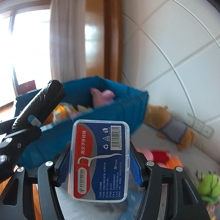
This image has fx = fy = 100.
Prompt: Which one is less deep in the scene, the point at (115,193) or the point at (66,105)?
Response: Looks like the point at (115,193).

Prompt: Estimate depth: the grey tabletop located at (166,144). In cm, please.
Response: It's roughly 56.9 cm from the lens.

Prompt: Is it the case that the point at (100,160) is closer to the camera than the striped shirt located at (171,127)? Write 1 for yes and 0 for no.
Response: 1

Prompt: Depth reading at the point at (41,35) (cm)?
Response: 101.9 cm.

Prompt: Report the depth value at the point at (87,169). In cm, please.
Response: Somewhere near 7.8 cm.

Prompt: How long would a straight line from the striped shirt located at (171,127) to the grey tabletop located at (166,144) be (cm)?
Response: Around 11.1 cm.

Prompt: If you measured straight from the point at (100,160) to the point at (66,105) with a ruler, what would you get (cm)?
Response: ~48.9 cm

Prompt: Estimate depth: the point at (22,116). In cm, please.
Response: 9.6 cm.

